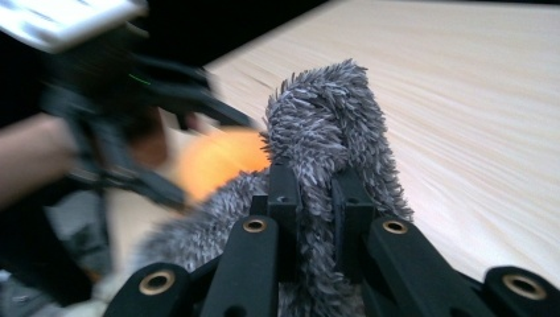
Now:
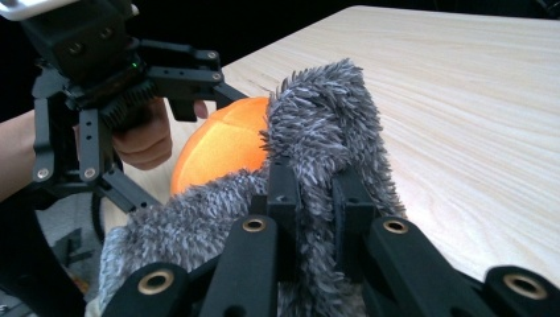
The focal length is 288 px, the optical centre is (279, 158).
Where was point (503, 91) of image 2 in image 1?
[490, 80]
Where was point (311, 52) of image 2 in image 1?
[306, 45]
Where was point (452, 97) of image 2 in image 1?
[440, 87]
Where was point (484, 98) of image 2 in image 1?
[470, 87]
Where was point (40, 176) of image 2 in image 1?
moved
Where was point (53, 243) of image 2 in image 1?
[66, 238]
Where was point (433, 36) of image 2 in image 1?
[426, 26]
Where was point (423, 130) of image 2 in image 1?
[410, 120]
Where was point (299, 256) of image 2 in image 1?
on the gripper
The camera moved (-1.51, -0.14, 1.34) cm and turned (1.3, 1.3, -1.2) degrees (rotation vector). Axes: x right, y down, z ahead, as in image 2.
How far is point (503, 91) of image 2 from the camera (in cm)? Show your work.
In image 1: (490, 80)
Lens distortion: small
With the camera's turn undone = (490, 80) rotated by (-1.3, -1.3, 1.2) degrees = (480, 92)
Parallax in x = 480 - 503 = -23 px
Pixels from centre = 480 - 279 = 201 px
Depth = (focal length × move right - pixels from centre × move ahead) / parallax = (288 × (-1.51) - 201 × 1.34) / (-23) = (-434.88 - 269.34) / (-23) = -704.22 / (-23) = 30.6 cm
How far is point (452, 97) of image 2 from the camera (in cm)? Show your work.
In image 1: (440, 87)
Lens distortion: small
With the camera's turn undone = (440, 87) rotated by (-1.3, -1.3, 1.2) degrees = (432, 98)
Parallax in x = 432 - 452 = -20 px
Pixels from centre = 432 - 279 = 153 px
Depth = (focal length × move right - pixels from centre × move ahead) / parallax = (288 × (-1.51) - 153 × 1.34) / (-20) = (-434.88 - 205.02) / (-20) = -639.9 / (-20) = 32.0 cm
